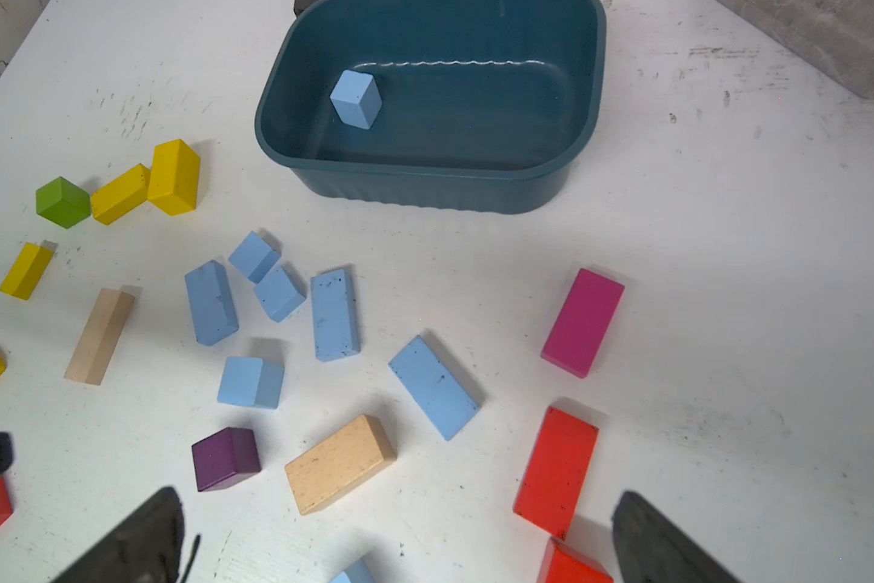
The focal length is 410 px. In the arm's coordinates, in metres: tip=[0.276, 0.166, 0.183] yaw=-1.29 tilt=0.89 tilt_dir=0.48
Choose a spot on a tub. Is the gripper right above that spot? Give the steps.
Tub: at (445, 186)
Going straight down, the gripper lands at: (466, 488)
Gap right in the picture ≈ 0.001 m
Gap up in the picture ≈ 0.172 m
Picture right, in the arm's axes = (cos(yaw), sin(yaw)) = (cos(-1.29), sin(-1.29)) = (0.277, -0.961)
Picture up, in the arm's axes = (-sin(yaw), cos(yaw)) = (0.961, 0.277)
Move = gap right · picture right + gap up · picture up = 0.001 · (0.277, -0.961) + 0.172 · (0.961, 0.277) = (0.166, 0.047) m
Target = tip + move = (0.276, 0.166) + (0.166, 0.047) = (0.442, 0.213) m
Length of the move = √(0.166² + 0.047²) = 0.173 m
Lined up (within 0.02 m)? 0.173 ≥ 0.02, so no
